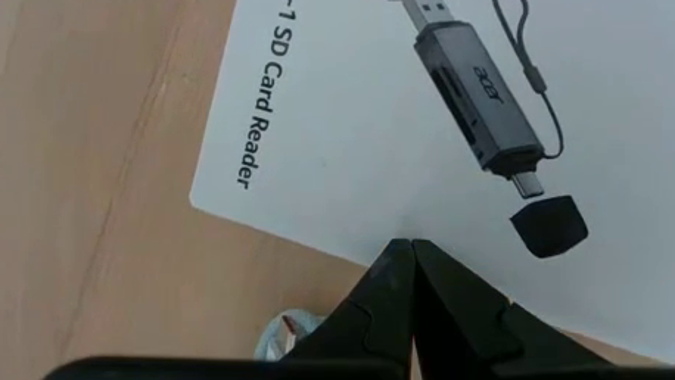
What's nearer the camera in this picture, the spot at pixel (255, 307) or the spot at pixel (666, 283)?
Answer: The spot at pixel (666, 283)
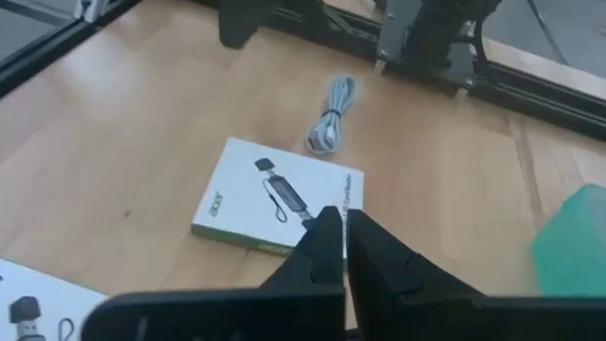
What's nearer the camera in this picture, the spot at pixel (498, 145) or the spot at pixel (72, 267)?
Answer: The spot at pixel (72, 267)
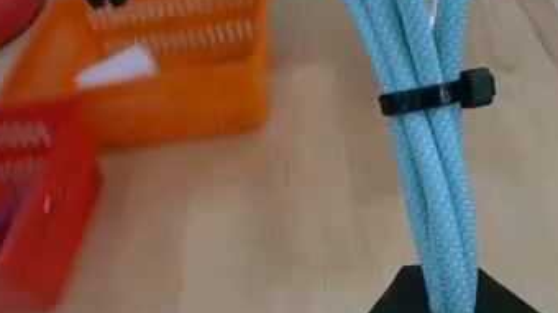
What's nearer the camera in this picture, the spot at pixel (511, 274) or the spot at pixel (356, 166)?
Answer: The spot at pixel (511, 274)
